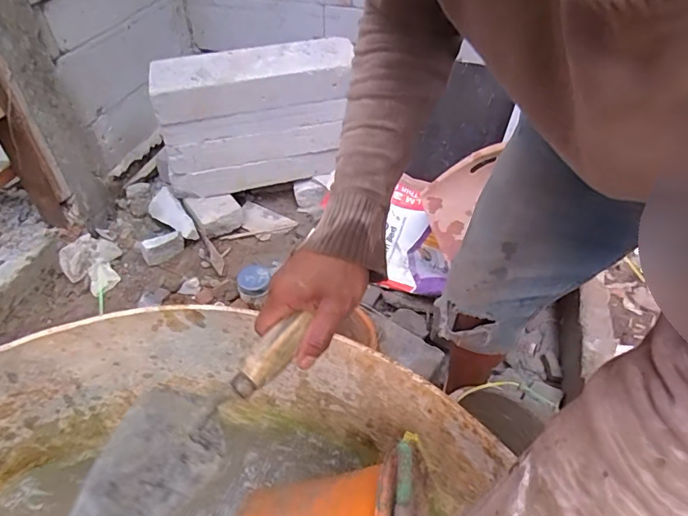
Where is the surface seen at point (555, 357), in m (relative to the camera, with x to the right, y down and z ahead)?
(0.536, 0.252, 1.208)

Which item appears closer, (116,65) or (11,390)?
(11,390)

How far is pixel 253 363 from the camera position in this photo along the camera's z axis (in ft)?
1.255

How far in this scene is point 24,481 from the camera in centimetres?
76.6

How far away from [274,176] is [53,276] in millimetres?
695

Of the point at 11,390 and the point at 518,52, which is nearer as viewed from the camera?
the point at 518,52

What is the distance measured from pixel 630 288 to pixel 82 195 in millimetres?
1732

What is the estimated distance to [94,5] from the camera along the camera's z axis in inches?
47.39

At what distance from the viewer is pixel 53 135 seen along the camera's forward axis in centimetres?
116.1

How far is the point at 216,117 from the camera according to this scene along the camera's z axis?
128.0 centimetres

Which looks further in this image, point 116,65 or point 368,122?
point 116,65

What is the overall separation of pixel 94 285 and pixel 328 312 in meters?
1.104

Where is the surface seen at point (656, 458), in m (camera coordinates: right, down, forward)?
(0.188, 0.121, 0.288)

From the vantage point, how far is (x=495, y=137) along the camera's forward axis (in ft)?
4.698

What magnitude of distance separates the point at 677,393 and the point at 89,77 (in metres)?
1.425

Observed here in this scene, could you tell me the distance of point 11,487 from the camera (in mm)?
756

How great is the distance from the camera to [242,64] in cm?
124.8

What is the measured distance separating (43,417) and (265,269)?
65.2 centimetres

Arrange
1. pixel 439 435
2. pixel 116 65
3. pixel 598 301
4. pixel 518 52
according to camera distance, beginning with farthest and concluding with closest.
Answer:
pixel 116 65 > pixel 598 301 > pixel 439 435 > pixel 518 52

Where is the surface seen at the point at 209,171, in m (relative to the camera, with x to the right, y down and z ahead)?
(-0.400, -0.257, 1.369)

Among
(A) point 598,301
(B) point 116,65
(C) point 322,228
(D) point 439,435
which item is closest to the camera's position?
(C) point 322,228

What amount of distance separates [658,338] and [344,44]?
47.16 inches

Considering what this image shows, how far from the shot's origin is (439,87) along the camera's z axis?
44.8cm
